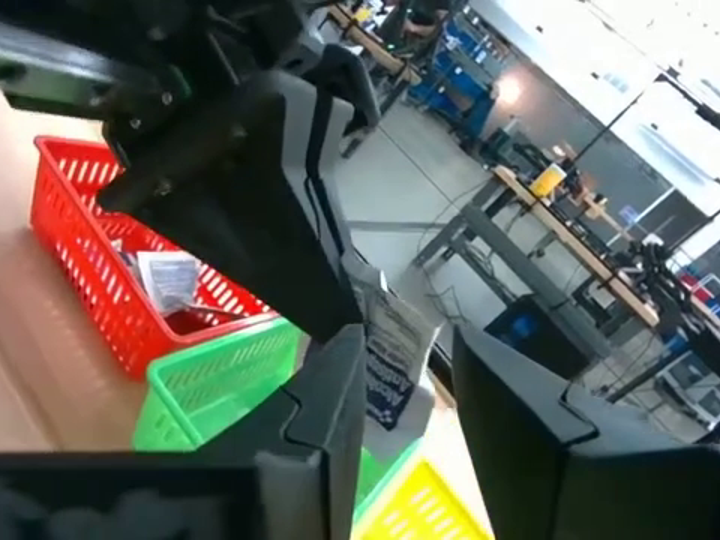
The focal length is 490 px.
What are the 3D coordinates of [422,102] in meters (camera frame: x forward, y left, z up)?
(4.787, -0.620, 1.656)

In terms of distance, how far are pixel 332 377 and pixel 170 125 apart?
9.4cm

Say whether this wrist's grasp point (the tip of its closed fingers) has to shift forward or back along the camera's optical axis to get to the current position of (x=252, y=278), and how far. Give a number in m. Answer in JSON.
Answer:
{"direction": "forward", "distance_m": 0.042}

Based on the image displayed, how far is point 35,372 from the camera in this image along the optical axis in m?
0.24

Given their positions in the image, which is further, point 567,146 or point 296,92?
point 567,146

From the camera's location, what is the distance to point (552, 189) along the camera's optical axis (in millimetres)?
2741

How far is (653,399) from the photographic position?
3265 millimetres

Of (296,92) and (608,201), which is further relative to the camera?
(608,201)

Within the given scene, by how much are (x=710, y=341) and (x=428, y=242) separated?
73.08 inches

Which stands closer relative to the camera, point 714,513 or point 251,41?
point 714,513

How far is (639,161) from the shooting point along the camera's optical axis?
375.7 cm

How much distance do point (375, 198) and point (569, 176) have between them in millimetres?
1308

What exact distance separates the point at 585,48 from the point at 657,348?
8.221 ft

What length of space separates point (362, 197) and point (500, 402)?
332.9 cm

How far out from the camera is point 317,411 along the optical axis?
0.07 m

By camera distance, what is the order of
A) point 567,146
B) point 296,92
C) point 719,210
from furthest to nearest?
point 567,146 > point 719,210 > point 296,92

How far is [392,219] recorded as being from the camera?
341.1cm

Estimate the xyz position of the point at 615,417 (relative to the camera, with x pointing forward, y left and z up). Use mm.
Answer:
(64, -34, -20)

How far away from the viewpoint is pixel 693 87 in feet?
11.50

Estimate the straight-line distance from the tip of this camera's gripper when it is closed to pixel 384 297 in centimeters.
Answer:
3.9

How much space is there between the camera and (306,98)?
0.14m

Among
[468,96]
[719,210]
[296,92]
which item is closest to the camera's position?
[296,92]

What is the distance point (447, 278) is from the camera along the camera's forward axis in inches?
130.97

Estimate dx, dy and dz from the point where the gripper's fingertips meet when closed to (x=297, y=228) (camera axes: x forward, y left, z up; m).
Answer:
(0.032, 0.031, 0.029)

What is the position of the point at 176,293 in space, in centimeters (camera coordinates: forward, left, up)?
(33.5, 12.5, -1.6)

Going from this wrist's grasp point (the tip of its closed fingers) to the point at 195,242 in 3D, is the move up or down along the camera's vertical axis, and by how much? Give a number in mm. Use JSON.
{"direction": "up", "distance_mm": 26}

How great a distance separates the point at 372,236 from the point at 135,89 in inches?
116.64
